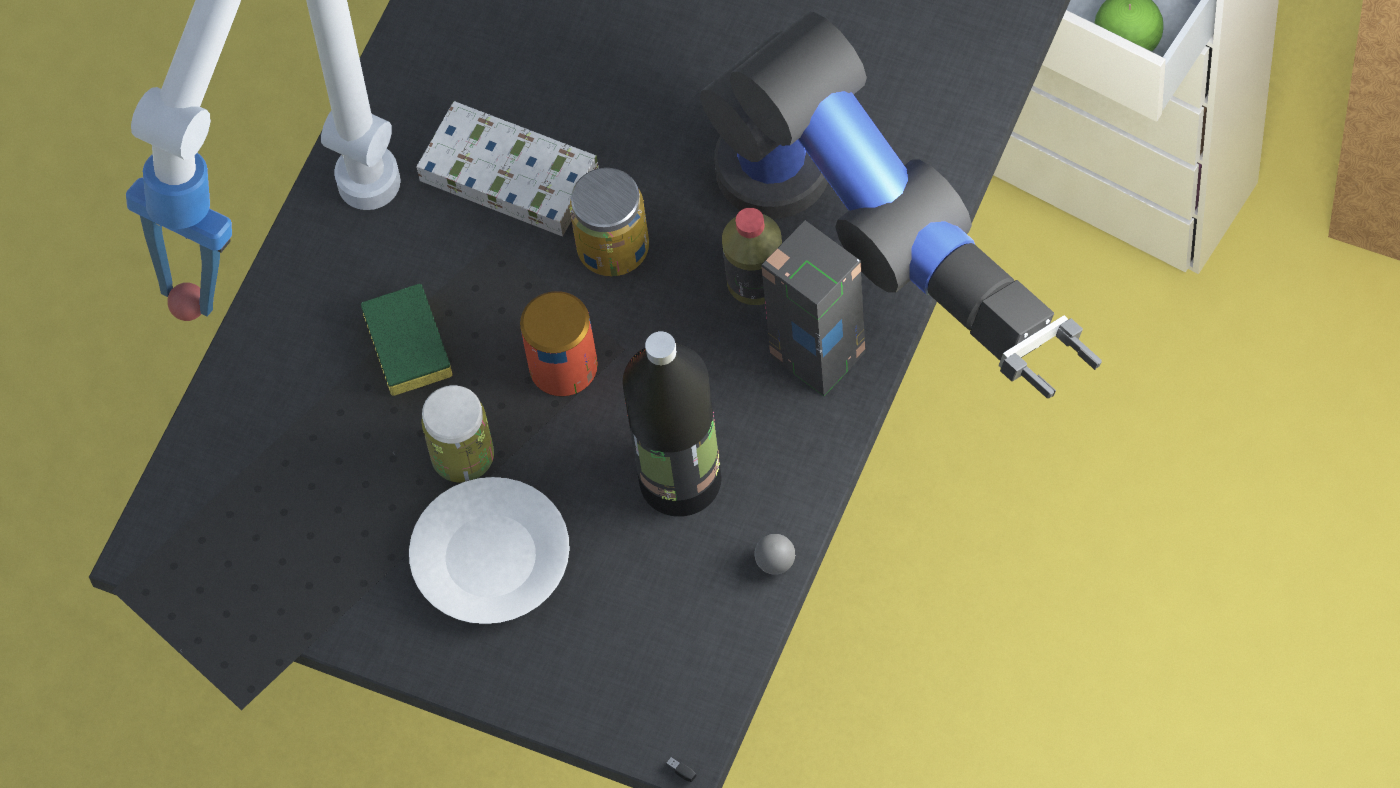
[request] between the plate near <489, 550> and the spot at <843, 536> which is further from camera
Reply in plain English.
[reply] Of the plate near <489, 550> and the spot at <843, 536>, the one with the larger depth is the spot at <843, 536>.
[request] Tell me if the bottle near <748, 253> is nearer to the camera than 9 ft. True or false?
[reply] False
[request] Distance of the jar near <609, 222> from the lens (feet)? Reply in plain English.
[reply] The distance between the lens and the jar near <609, 222> is 14.9 ft.
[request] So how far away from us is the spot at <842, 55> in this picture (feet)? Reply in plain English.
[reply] Looking through the camera, the spot at <842, 55> is about 14.5 ft away.
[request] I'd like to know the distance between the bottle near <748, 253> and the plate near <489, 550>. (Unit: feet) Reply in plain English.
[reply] A straight line from the bottle near <748, 253> to the plate near <489, 550> would be 1.4 ft long.
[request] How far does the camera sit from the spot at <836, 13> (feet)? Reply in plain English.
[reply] From the viewpoint of this photo, the spot at <836, 13> is 15.7 ft away.
